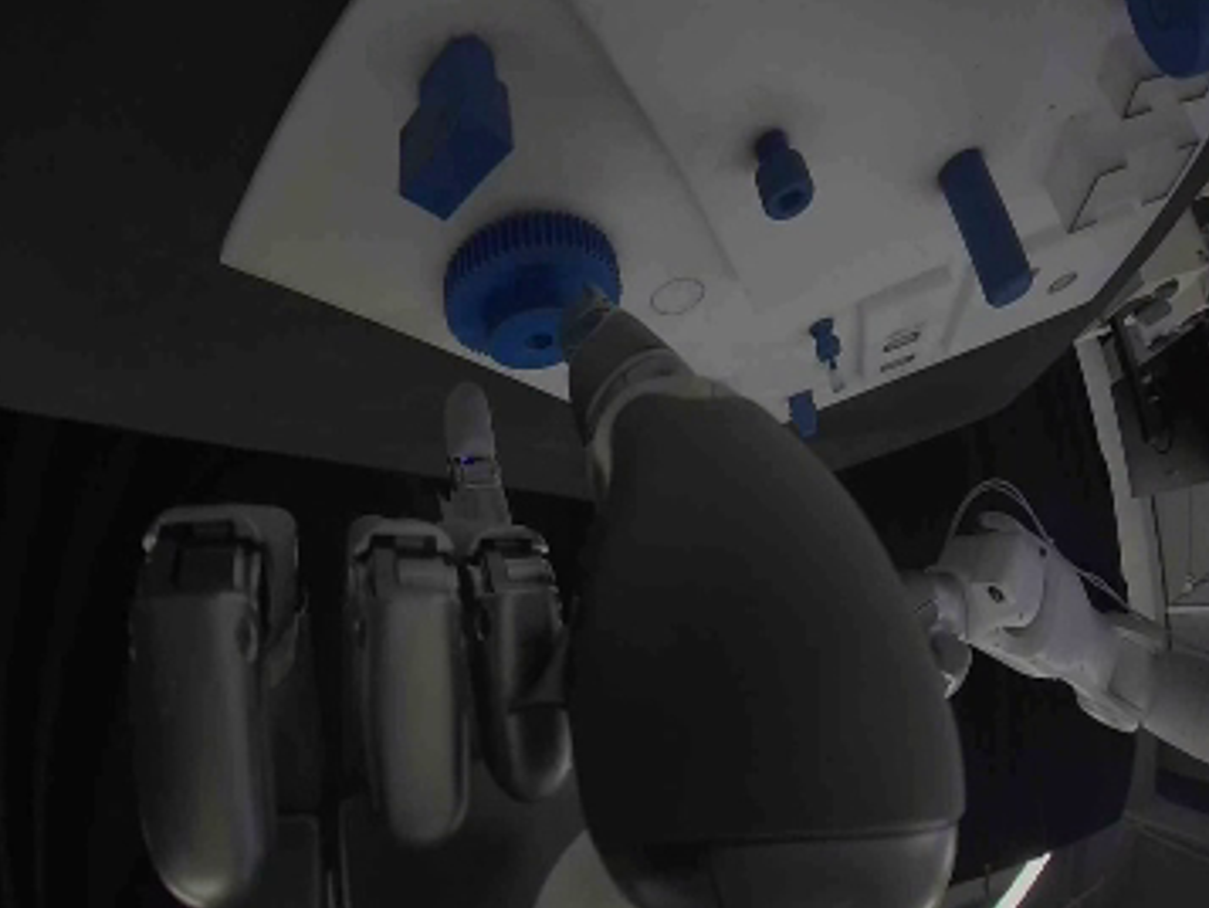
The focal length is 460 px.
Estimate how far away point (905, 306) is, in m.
0.193
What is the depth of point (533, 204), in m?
0.123
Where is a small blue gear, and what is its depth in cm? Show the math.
Pixel: (506, 293)
Edges: (470, 346), (586, 223)
Size in the image = √((586 − 470)² + (346 − 223)²) = 169 px
Real size ≈ 5.3 cm
Distance = focal length × real size ÷ size in the image = 460 × 5.3 ÷ 169 = 14.4 cm
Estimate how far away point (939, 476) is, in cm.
115.5
